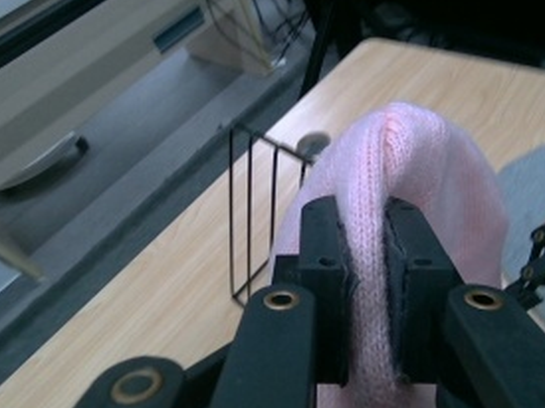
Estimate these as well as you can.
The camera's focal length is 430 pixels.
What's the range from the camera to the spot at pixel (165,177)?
The camera is 1.61 m from the spot at pixel (165,177).
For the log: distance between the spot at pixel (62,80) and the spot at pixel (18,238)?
roughly 0.67 m
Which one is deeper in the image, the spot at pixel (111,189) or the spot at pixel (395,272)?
the spot at pixel (111,189)
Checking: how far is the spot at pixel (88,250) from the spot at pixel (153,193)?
About 0.29 m.
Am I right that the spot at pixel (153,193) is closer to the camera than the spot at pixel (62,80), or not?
no
